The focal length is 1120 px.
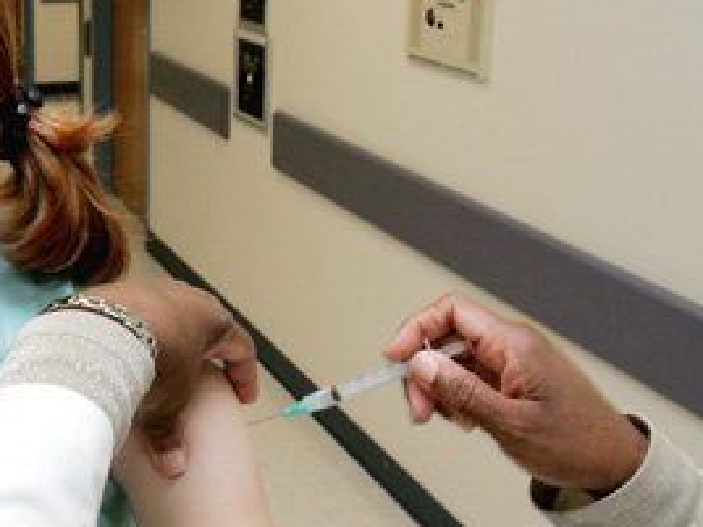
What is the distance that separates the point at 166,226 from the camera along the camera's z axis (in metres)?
4.77

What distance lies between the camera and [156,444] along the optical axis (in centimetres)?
117

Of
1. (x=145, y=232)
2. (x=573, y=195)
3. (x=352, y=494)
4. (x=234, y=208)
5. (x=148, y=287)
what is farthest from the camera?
(x=145, y=232)

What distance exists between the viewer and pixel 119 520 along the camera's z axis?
1.25 metres

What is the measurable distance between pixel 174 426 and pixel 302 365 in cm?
241

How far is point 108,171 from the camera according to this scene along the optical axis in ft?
18.0

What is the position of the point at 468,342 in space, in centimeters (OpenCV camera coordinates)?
(12, 8, 117)

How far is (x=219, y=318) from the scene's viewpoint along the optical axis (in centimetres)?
113

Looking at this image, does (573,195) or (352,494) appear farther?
(352,494)

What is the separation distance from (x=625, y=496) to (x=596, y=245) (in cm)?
121

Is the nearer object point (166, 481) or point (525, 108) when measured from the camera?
point (166, 481)

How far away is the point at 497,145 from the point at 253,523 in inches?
58.5

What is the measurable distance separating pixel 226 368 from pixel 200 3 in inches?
122

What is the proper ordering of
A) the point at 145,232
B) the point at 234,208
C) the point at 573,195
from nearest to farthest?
the point at 573,195 < the point at 234,208 < the point at 145,232

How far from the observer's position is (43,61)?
313 inches

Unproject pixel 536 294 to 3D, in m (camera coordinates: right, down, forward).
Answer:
(0.39, 0.07, 2.37)

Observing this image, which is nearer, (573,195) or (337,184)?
(573,195)

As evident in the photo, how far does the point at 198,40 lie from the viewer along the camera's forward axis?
4.19 meters

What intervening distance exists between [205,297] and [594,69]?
1307 millimetres

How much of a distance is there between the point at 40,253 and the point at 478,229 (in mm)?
1389

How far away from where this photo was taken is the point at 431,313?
1173mm

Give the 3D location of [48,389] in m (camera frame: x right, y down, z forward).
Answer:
(-0.22, 0.09, 0.83)

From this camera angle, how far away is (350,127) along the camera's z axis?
316 cm
